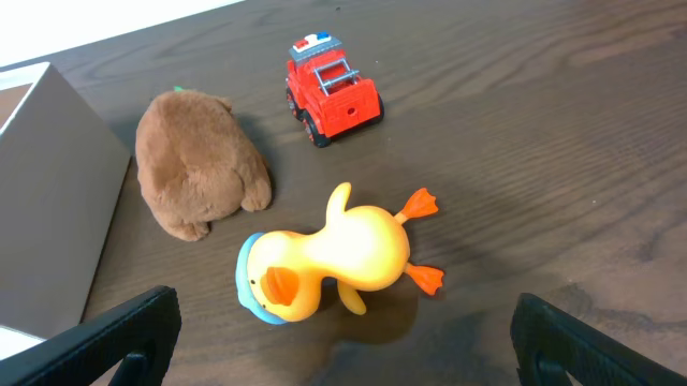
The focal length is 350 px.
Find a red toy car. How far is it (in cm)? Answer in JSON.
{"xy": [335, 101], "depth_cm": 26.0}
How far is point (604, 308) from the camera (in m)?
0.192
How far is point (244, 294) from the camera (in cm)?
18.8
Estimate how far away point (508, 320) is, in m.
0.196
